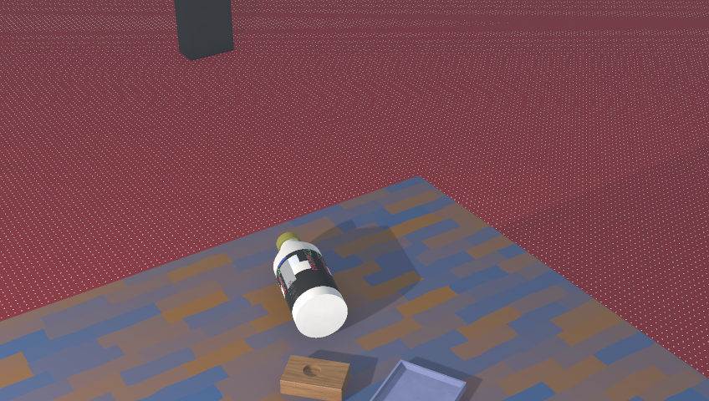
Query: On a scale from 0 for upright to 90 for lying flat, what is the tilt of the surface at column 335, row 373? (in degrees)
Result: 90
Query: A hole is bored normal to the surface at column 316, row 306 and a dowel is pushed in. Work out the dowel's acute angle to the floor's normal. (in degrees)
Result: 90
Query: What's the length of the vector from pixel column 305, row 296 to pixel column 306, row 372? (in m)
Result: 0.09
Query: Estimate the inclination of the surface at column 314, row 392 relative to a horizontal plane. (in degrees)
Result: 90
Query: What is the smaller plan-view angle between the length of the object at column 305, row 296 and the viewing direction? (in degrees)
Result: 17
